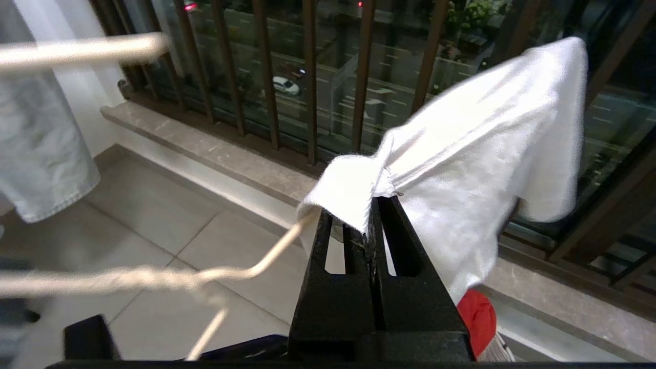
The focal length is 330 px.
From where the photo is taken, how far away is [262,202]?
1.137 metres

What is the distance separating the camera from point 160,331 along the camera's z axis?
964 mm

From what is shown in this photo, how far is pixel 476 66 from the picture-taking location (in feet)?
2.056

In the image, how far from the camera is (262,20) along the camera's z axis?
0.771 meters

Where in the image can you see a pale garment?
[41,143]

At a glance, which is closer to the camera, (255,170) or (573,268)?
(573,268)

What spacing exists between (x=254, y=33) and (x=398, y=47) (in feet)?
1.222

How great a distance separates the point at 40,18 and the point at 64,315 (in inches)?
35.15

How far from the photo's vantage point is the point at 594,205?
0.644 meters

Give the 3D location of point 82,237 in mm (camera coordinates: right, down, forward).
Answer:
(-901, 190, 1193)

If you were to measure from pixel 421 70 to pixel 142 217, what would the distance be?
1.108 meters

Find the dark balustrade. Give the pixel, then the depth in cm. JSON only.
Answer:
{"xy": [307, 77], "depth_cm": 80.0}

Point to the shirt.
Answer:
(476,154)

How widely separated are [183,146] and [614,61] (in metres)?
1.127

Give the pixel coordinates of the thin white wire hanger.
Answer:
(154, 277)

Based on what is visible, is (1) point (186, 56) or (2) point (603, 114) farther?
(1) point (186, 56)

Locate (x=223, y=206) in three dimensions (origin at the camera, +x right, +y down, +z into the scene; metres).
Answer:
(-0.407, 0.082, 1.268)

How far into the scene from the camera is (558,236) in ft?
2.438

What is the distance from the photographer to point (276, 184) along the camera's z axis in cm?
101.4

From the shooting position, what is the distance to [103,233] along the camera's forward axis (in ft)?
3.913
